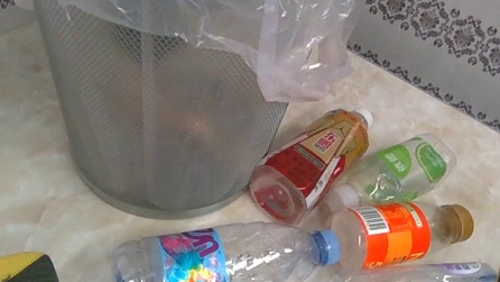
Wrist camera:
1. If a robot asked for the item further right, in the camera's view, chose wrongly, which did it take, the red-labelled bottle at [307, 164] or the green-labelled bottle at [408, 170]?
the red-labelled bottle
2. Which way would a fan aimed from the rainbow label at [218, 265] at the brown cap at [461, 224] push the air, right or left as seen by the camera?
right
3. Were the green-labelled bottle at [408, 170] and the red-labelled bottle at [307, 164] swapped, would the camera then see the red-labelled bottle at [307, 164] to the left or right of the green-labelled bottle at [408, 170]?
right
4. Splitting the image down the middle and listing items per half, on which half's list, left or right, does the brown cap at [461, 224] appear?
right
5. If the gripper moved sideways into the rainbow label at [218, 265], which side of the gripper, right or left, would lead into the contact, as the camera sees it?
left
